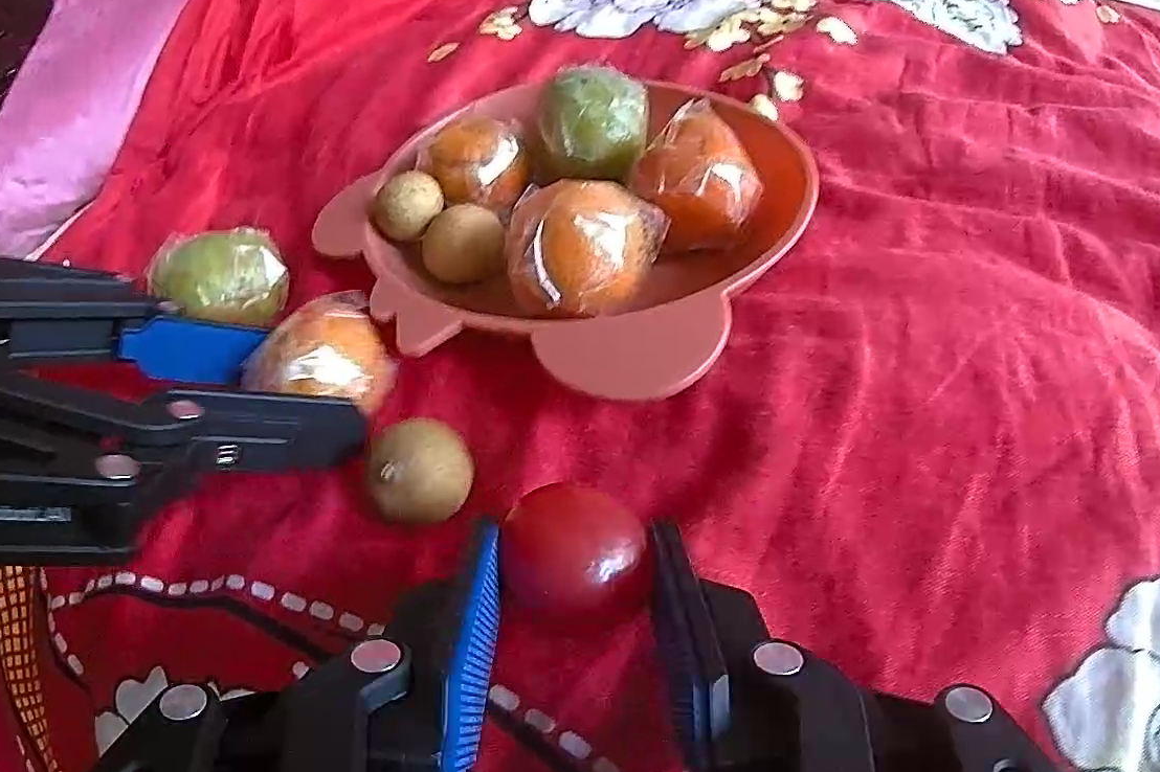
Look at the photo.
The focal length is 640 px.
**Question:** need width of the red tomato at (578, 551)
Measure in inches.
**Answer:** About 1.0 in.

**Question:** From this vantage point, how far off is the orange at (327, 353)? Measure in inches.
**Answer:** About 6.0 in.

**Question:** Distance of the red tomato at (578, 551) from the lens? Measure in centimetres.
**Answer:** About 10.7 cm.

